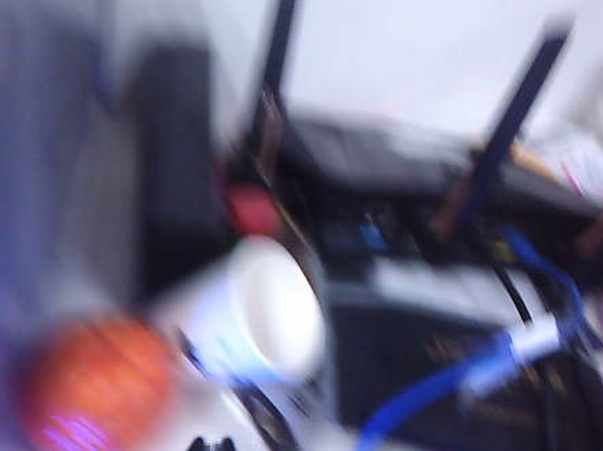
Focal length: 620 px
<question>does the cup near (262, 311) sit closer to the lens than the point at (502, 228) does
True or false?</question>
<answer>True.</answer>
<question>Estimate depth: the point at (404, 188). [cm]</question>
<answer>41.5 cm.</answer>
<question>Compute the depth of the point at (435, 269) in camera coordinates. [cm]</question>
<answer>43.6 cm.</answer>
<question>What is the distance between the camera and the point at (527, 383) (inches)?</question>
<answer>15.1 in.</answer>
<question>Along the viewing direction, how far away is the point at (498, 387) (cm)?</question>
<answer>37.5 cm.</answer>
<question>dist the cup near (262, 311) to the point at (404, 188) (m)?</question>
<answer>0.137 m.</answer>
